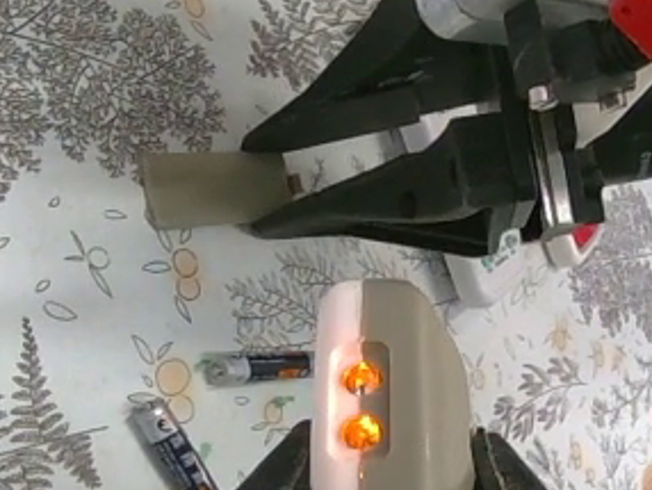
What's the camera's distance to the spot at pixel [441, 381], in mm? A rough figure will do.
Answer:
Roughly 121 mm from the viewpoint.
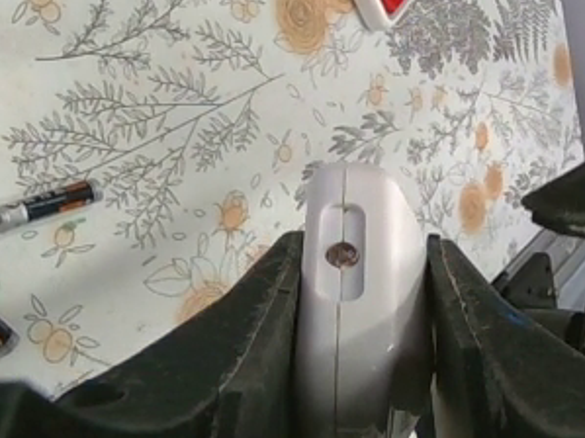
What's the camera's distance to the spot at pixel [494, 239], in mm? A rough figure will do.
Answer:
Roughly 584 mm from the viewpoint.
